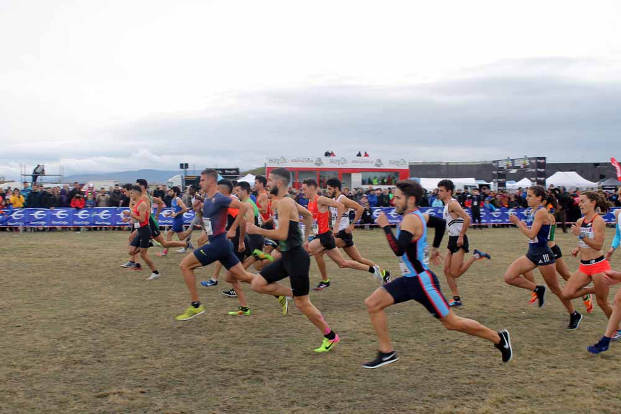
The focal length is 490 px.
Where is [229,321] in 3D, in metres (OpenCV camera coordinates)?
(-1.20, 1.69, 7.27)

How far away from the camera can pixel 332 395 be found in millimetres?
4637

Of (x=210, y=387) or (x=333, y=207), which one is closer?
(x=210, y=387)

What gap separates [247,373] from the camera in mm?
5172

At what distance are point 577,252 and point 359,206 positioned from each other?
381 centimetres

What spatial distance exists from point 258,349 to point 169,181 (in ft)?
112

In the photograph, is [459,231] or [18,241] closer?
[459,231]

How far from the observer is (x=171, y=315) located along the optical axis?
24.8 feet

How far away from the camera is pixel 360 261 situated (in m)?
10.2

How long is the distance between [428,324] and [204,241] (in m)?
7.14

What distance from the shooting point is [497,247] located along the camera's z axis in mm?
16531

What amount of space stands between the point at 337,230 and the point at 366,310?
7.48 feet

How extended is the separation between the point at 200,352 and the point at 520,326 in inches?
174

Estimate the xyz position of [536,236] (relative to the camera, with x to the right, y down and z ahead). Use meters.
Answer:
(3.28, 0.42, 7.17)

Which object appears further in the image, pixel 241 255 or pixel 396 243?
pixel 241 255

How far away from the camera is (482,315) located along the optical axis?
764 centimetres

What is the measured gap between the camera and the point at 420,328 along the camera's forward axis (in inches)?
270

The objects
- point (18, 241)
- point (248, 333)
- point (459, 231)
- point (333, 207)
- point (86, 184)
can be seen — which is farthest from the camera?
point (86, 184)

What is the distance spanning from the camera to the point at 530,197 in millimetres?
7359

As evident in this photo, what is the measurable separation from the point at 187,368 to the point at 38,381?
1.45 m

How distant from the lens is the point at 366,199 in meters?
23.6

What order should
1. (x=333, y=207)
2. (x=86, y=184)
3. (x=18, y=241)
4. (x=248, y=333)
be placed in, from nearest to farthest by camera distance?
(x=248, y=333)
(x=333, y=207)
(x=18, y=241)
(x=86, y=184)

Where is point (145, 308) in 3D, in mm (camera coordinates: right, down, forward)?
(-2682, 1650, 7988)
